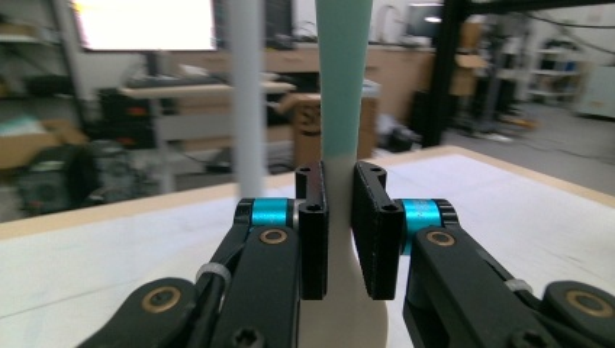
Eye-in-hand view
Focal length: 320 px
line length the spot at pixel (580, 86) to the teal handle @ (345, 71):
5.57 m
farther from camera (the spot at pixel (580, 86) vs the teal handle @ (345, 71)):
The spot at pixel (580, 86)
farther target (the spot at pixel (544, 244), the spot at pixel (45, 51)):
The spot at pixel (45, 51)
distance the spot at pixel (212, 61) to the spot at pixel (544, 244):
2.44 m
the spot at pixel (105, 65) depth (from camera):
2.61 m
